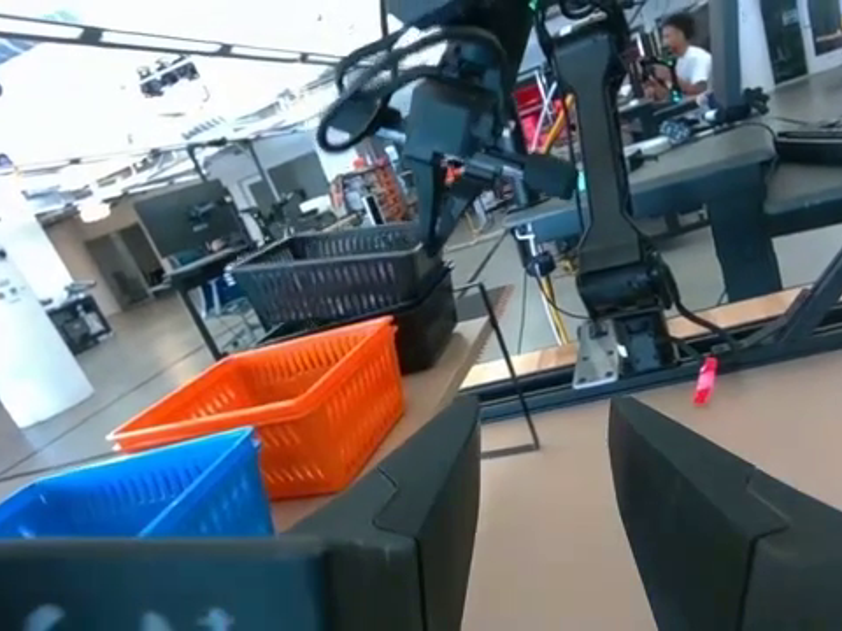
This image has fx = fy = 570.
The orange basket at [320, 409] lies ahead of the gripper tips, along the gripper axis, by 173 mm.
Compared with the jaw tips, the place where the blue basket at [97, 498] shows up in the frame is lower.
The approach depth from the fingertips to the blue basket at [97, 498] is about 154 mm.
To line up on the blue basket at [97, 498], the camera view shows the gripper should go down.
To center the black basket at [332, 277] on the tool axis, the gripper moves 143 mm to the left and 70 mm down.
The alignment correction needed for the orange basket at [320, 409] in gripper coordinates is 104 mm to the left and 93 mm down.
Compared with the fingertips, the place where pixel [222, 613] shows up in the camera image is lower.
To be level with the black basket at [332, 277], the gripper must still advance 350 mm.
